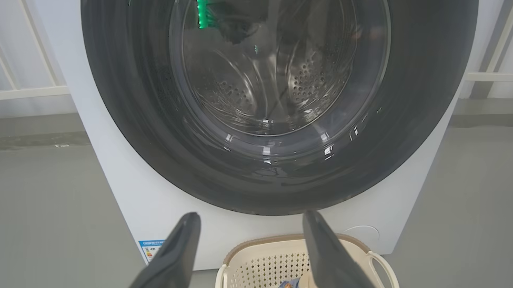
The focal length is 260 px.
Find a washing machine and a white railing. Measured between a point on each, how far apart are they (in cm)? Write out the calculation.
Washing machine: pixel (264, 97), depth: about 42.8 cm
White railing: pixel (19, 92), depth: about 99.1 cm
Gap in the image plane: about 98.0 cm
Depth gap = 99.1 - 42.8 = 56.3 cm
Total distance = sqrt(gap in the image plane^2 + depth gap^2) = sqrt(98.0^2 + 56.3^2) = 113.0 cm
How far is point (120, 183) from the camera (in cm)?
43.5
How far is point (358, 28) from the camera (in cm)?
35.7
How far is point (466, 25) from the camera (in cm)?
29.0
